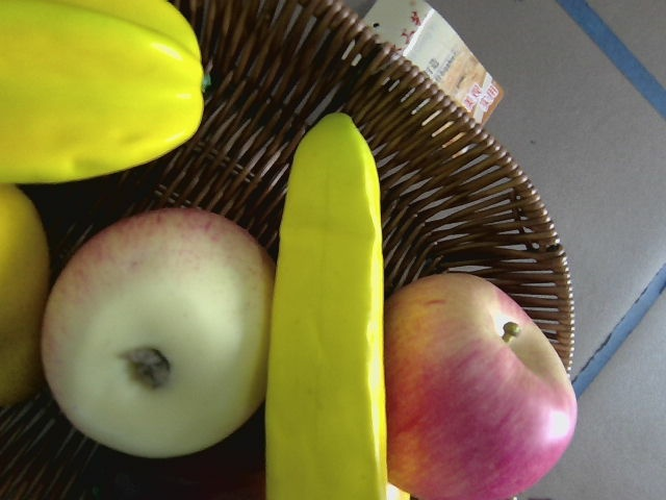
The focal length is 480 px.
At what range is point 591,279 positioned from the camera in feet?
0.818

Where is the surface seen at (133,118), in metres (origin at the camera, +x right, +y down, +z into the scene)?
(-0.059, -0.038, 0.142)

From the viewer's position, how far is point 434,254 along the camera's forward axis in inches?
8.77

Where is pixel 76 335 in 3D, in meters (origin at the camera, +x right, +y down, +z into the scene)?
(-0.072, 0.024, 0.134)

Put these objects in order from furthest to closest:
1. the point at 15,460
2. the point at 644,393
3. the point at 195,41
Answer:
the point at 644,393, the point at 15,460, the point at 195,41

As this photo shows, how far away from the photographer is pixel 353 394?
13.3cm

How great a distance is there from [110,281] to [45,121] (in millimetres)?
48

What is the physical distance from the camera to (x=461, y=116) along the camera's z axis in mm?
176

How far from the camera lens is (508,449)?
148 millimetres

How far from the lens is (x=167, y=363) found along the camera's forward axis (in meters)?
0.138

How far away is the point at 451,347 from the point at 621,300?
0.504 ft

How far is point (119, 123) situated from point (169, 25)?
0.036 metres

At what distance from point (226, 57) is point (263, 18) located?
2.3cm

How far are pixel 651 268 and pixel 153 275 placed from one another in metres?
0.250

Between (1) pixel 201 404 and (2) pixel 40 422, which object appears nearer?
(1) pixel 201 404

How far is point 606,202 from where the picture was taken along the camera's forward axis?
0.798ft

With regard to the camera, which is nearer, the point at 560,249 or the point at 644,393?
the point at 560,249

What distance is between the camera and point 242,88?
19.3 cm

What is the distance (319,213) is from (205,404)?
6.7cm

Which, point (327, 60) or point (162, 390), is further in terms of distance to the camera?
point (327, 60)

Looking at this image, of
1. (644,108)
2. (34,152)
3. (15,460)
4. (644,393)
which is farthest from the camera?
(644,393)

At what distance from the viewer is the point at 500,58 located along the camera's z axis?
8.69 inches

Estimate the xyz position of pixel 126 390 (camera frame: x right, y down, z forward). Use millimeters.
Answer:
(-59, 41, 138)
